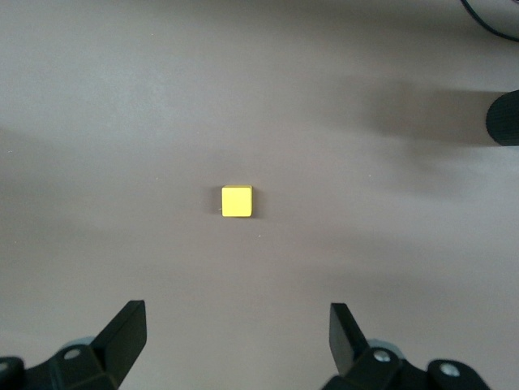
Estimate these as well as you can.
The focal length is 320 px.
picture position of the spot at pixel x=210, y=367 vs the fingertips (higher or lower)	Lower
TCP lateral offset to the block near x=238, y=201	Left 2.6 centimetres
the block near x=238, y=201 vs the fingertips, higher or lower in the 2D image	Higher
